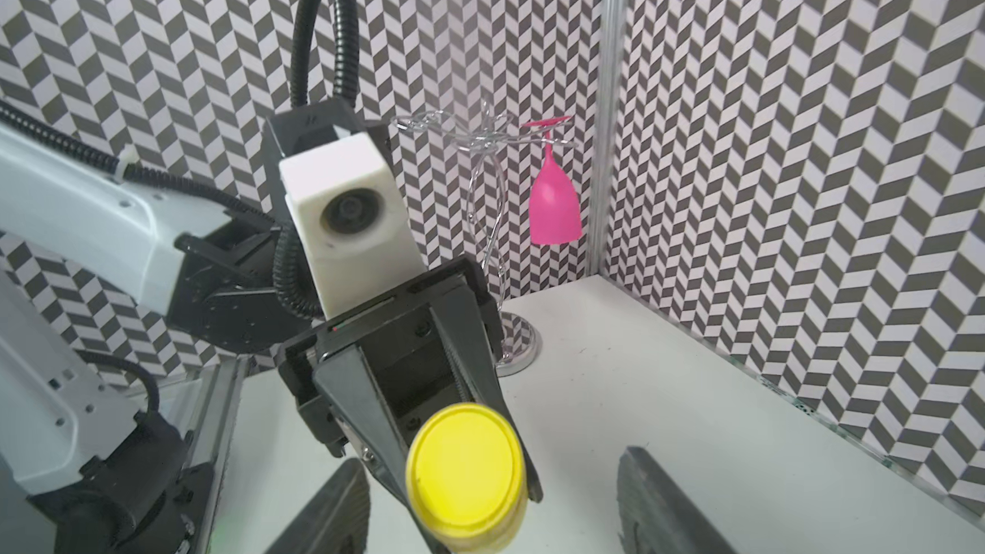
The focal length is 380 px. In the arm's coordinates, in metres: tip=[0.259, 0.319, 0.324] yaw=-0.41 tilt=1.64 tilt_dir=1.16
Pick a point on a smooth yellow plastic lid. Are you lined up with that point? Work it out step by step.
Smooth yellow plastic lid: at (463, 479)
Where the gripper would land if lowered straight down: (487, 508)
Offset right in the picture ≈ -0.007 m
Offset up in the picture ≈ 0.006 m
Picture right, in the arm's axes = (cos(yaw), sin(yaw)) = (cos(-0.41), sin(-0.41)) = (0.917, -0.399)
Picture up, in the arm's axes = (-sin(yaw), cos(yaw)) = (0.399, 0.917)
Move = offset right · picture right + offset up · picture up = -0.007 · (0.917, -0.399) + 0.006 · (0.399, 0.917) = (-0.004, 0.008) m
New position = tip + move = (0.259, 0.319) + (-0.004, 0.008) = (0.255, 0.327) m
Distance to move = √((-0.004)² + 0.008²) = 0.009 m
Lined up (within 0.02 m)? 0.009 < 0.02, so yes
